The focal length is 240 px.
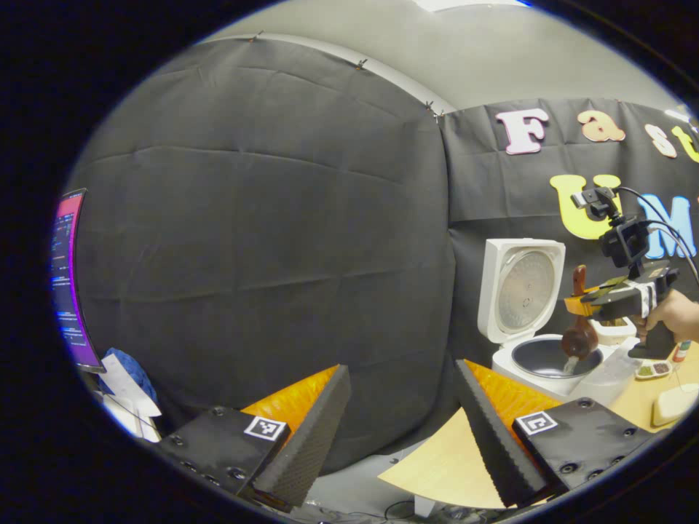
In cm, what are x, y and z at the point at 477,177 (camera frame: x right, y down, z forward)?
(63.4, -50.4, 99.0)

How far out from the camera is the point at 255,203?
2.011ft

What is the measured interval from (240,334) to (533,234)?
3.891 feet

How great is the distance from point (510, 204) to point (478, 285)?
1.588 ft

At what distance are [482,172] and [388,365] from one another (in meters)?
1.161

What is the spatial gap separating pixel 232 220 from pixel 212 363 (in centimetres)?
46.6

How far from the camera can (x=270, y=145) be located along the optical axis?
61.6cm

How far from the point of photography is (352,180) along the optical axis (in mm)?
798

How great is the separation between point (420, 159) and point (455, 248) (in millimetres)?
550

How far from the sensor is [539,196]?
2.437ft

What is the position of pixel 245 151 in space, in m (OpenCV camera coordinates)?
(-0.330, -0.366, 0.572)

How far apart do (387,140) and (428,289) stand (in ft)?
2.647

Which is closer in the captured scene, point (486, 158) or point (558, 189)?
point (558, 189)

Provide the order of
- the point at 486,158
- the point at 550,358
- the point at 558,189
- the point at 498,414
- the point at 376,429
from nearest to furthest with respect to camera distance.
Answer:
the point at 498,414
the point at 550,358
the point at 558,189
the point at 376,429
the point at 486,158

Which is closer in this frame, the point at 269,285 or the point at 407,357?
the point at 269,285

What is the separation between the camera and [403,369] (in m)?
0.935

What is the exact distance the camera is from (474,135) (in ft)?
3.254

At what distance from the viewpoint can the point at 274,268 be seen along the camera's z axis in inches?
25.77

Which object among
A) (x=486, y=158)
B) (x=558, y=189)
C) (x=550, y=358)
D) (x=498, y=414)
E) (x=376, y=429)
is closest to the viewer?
(x=498, y=414)

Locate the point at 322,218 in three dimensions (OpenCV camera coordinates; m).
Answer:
(-0.089, -0.157, 0.738)

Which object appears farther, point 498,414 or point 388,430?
point 388,430

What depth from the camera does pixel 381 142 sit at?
0.884 m

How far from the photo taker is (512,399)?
7.3cm
